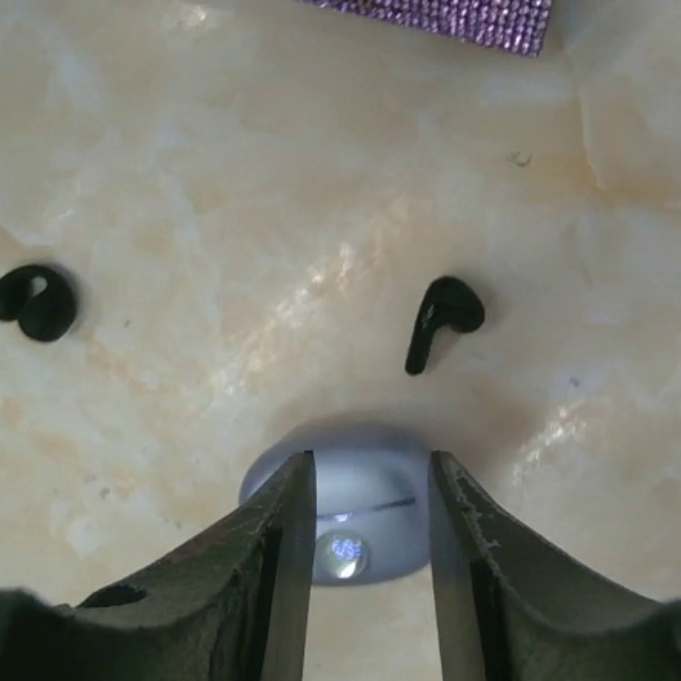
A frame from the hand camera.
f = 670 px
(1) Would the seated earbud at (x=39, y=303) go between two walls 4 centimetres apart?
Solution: yes
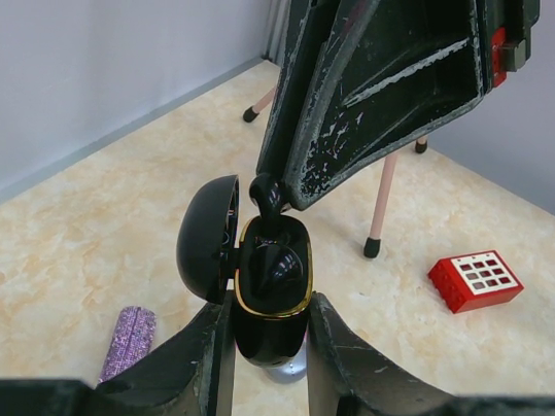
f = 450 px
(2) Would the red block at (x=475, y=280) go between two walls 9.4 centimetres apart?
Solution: yes
